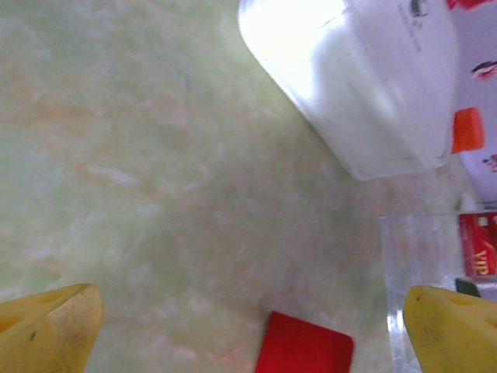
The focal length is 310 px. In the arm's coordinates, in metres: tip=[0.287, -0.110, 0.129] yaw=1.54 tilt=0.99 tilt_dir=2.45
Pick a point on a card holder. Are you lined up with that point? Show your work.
Card holder: pixel (305, 346)
Where the gripper would land if lowered straight down: (117, 264)
Offset right in the image ≈ 0.140 m
Offset up in the image ≈ -0.064 m
Image right, in the arm's axes = (cos(yaw), sin(yaw)) = (cos(1.54), sin(1.54)) = (0.031, 1.000)
Image up, in the arm's axes = (-sin(yaw), cos(yaw)) = (-1.000, 0.031)
Move = offset right · image right + offset up · image up = 0.140 · (0.031, 1.000) + (-0.064) · (-1.000, 0.031) = (0.068, 0.138) m
Goal = tip + move = (0.287, -0.110) + (0.068, 0.138) = (0.355, 0.028) m
Distance to move = √(0.068² + 0.138²) = 0.154 m
Lined up (within 0.02 m)? 0.154 ≥ 0.02, so no
